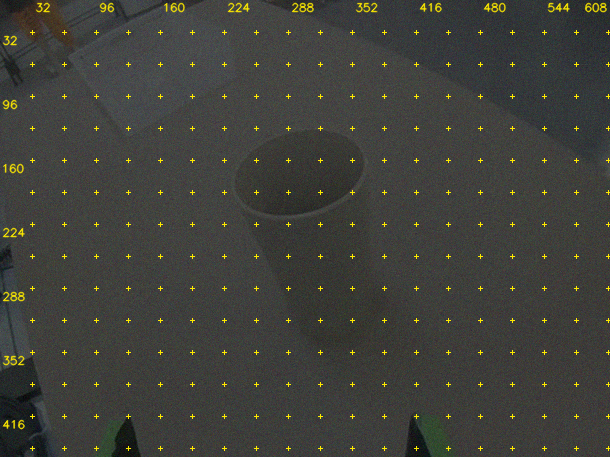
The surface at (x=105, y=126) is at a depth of 28.5 in.
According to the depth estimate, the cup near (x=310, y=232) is 11.8 in from the camera.
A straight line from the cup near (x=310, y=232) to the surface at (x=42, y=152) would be 24.0 in long.
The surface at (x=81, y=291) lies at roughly 19.4 in from the camera.
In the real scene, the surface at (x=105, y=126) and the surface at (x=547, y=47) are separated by 91.7 in, point to point.
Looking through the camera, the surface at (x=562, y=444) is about 12.0 in away.
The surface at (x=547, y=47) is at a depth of 88.9 in.
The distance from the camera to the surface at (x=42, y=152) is 28.3 in.
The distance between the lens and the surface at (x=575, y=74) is 81.1 in.
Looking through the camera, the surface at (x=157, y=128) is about 26.7 in away.
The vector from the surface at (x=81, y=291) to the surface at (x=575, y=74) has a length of 92.0 in.
